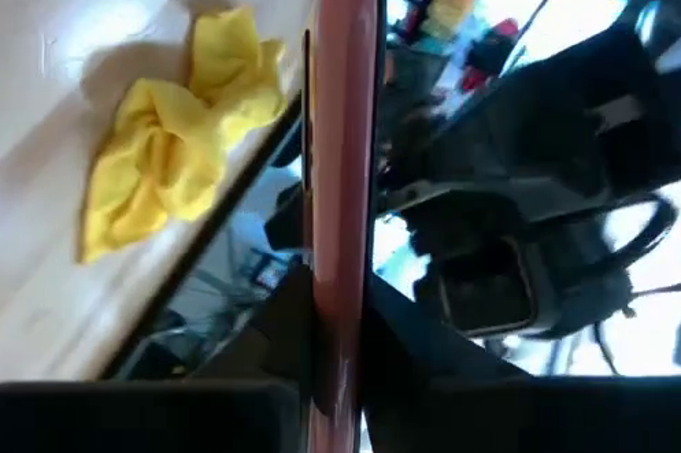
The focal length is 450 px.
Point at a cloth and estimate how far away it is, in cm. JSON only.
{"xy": [181, 125], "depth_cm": 29.0}
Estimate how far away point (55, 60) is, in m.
0.213
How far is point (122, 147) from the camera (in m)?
0.280
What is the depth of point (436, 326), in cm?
7.5
